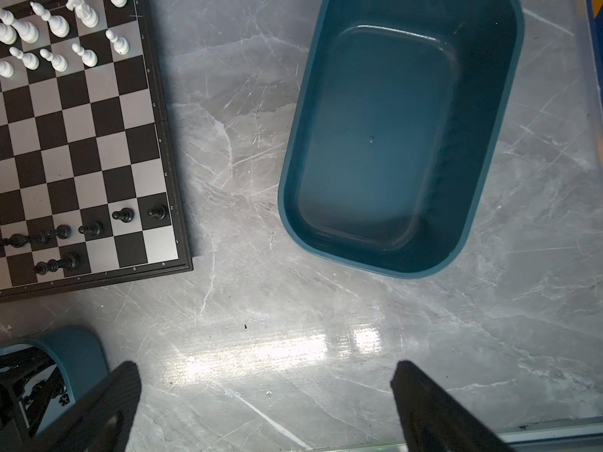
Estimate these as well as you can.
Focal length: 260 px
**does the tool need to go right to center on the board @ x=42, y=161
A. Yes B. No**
B. No

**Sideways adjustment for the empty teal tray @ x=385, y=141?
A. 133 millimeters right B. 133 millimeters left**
A. 133 millimeters right

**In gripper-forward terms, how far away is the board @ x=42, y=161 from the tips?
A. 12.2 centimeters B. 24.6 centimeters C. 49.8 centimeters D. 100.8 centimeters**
B. 24.6 centimeters

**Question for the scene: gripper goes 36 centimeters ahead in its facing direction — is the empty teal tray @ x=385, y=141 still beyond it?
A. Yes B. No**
B. No

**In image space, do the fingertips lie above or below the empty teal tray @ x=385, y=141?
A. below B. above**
A. below

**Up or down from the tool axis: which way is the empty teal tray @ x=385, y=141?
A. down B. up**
B. up

